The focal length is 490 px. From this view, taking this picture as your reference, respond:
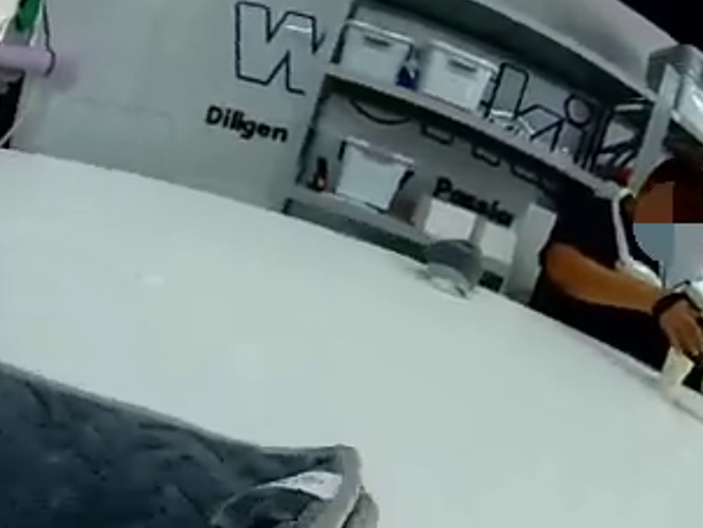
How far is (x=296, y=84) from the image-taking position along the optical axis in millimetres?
2512

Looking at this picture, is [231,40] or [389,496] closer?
[389,496]

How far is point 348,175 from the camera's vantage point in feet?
7.21

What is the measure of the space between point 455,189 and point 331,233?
176.5 cm

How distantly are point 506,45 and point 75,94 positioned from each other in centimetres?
225.8

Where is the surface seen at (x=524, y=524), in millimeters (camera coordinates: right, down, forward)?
(121, 166, 278)

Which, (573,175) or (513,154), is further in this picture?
(513,154)

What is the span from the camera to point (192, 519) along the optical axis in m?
0.17

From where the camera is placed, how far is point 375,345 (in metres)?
0.49

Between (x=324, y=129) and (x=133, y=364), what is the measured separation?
93.86 inches

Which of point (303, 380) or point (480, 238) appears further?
point (480, 238)

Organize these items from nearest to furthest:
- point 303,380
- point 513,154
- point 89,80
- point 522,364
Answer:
point 303,380 < point 522,364 < point 89,80 < point 513,154

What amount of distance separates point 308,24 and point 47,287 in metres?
2.47

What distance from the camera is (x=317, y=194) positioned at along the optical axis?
6.929ft

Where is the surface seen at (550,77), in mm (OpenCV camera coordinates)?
(1135, -1116, 2522)

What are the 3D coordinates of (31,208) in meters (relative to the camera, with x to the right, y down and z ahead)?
(-0.428, -0.100, 0.568)

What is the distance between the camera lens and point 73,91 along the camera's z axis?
2.23 metres

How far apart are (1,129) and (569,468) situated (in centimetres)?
286.0

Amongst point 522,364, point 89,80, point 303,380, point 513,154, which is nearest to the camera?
point 303,380

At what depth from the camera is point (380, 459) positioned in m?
0.30

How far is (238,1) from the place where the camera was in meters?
2.38

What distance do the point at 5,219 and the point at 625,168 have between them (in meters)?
2.68

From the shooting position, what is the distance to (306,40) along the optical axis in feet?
8.08
